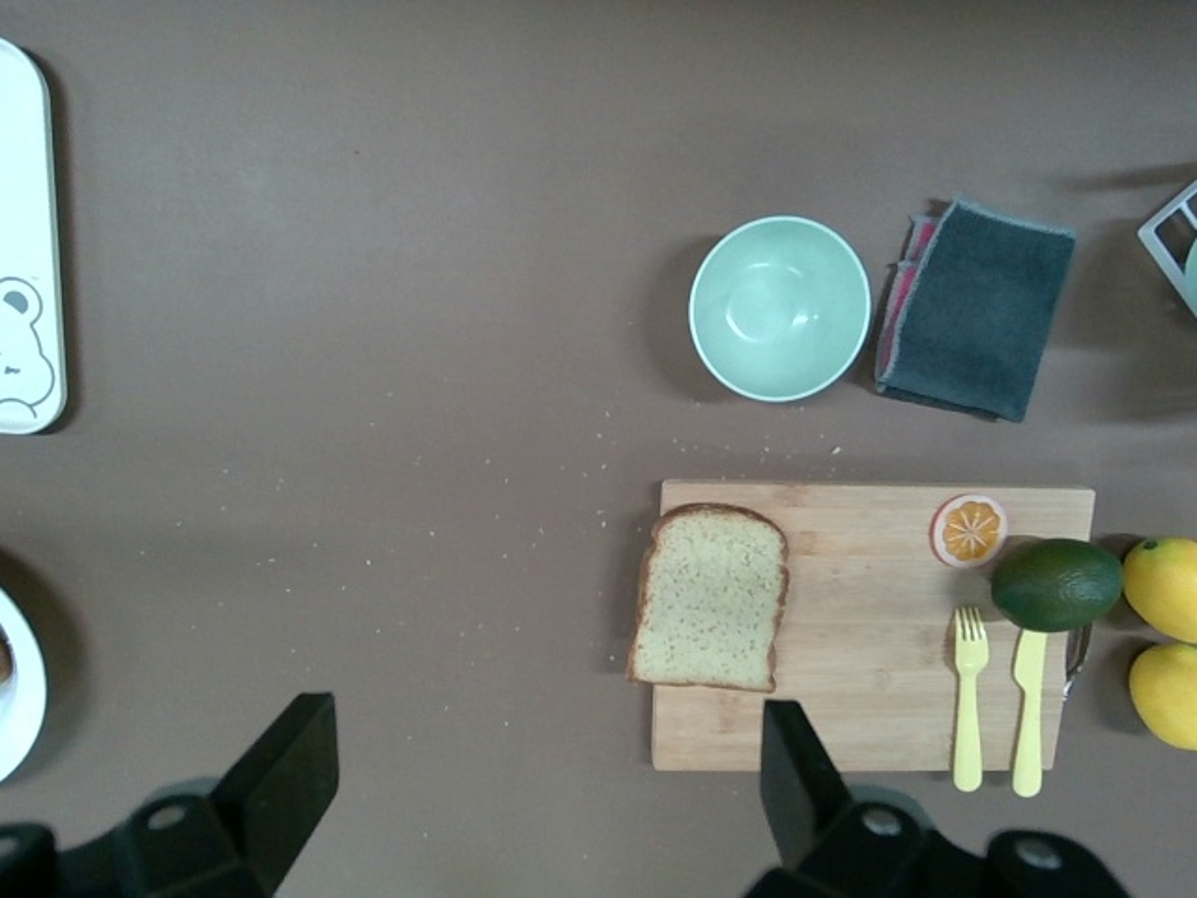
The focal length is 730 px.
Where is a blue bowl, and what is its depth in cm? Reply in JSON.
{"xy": [778, 294], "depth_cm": 51.0}
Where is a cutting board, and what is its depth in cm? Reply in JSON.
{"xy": [866, 622], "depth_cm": 56.0}
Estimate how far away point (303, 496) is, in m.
0.548
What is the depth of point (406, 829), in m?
0.604
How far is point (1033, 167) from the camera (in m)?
0.511
